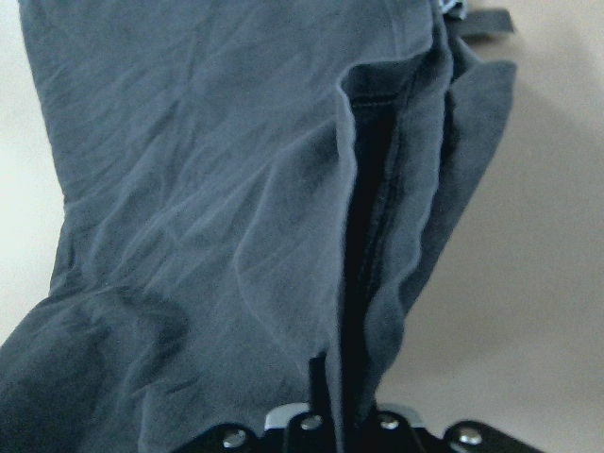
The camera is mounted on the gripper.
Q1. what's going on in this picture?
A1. a robot gripper at the bottom edge seems to be pinching a fold of dark blue-grey fabric that's lying on a pale surface.

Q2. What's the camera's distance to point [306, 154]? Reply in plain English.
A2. The distance from the camera to point [306, 154] comes out to 21.1 centimeters.

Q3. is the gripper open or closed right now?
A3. it looks closed, with its fingers together near the bottom of the photo.

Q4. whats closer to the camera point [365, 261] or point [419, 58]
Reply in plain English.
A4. Out of point [365, 261] and point [419, 58], closest to the camera is point [365, 261].

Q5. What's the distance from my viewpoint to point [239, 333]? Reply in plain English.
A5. Looking through the camera, point [239, 333] is about 20.8 centimeters away.

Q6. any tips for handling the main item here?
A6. lift slowly and smooth out the folds

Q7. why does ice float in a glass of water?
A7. ice is less dense than liquid water, so it floats.

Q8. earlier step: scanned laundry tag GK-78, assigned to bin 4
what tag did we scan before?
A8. GK-78

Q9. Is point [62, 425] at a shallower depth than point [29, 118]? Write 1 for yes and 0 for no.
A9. 1

